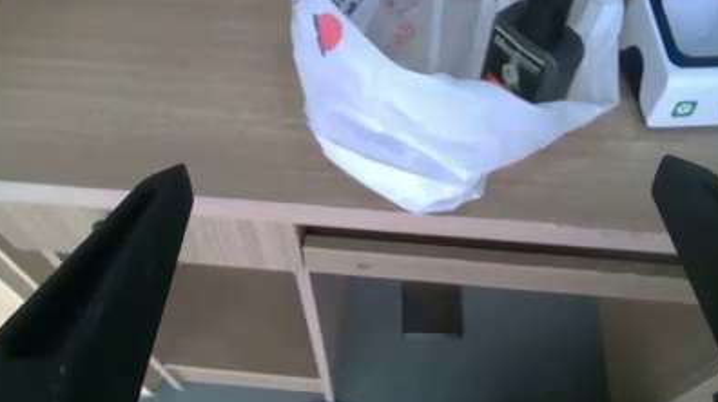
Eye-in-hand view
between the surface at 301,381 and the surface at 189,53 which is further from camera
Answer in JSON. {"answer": "surface at 301,381"}
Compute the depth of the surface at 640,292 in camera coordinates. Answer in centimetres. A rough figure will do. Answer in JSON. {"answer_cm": 56}
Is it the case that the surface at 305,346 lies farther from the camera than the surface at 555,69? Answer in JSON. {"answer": true}
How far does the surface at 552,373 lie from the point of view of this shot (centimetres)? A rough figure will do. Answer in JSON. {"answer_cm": 108}
